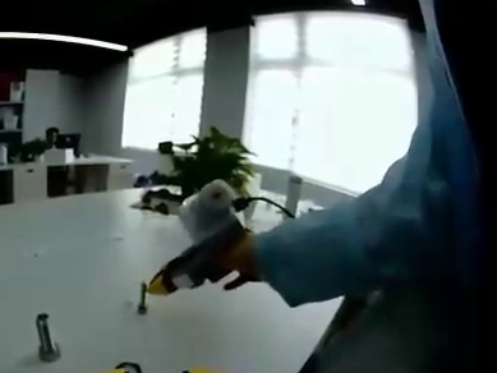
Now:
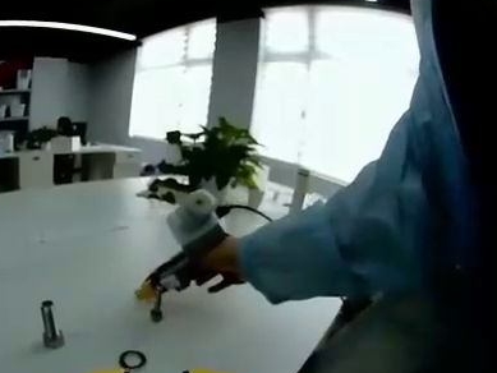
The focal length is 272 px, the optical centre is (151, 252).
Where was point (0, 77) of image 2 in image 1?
out of view
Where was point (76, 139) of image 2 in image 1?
[69, 151]
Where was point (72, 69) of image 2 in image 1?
[64, 81]
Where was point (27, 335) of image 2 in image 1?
[22, 347]
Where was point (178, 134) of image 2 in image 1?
[170, 145]
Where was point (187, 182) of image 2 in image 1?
[179, 192]
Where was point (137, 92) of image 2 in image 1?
[129, 103]
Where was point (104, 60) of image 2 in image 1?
[96, 72]
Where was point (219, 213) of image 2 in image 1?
moved
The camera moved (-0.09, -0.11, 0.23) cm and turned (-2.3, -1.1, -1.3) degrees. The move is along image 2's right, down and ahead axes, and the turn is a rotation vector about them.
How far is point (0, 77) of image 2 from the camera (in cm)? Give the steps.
Match in image 1: out of view, so can't triangulate
Depth ≈ 388.9 cm
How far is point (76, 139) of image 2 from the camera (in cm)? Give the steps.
Match in image 1: (69, 151)
Lens distortion: too large to triangulate
Depth ≈ 294.2 cm
